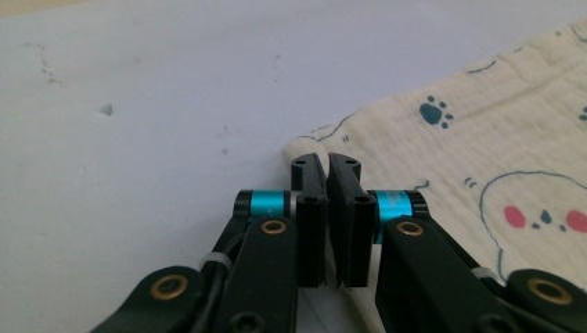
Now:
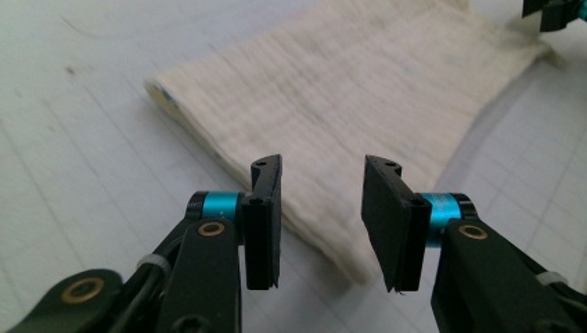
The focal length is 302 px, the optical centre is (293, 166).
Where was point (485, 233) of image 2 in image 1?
on the gripper
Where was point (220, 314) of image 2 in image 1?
on the gripper
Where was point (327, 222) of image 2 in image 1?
out of view
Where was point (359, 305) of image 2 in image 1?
out of view
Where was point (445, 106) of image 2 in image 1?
out of view
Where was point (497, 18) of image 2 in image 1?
out of view
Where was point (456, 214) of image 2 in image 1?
on the gripper
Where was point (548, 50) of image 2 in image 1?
out of view
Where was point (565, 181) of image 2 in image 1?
out of view
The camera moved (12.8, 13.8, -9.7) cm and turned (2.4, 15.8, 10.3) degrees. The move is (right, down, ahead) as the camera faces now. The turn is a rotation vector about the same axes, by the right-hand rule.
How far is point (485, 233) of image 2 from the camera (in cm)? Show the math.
Same point in image 1: it moves with the camera, so can't triangulate
Estimated depth ≈ 6.7 cm
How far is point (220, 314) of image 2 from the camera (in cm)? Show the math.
Same point in image 1: it moves with the camera, so can't triangulate
Estimated depth ≈ 4.6 cm
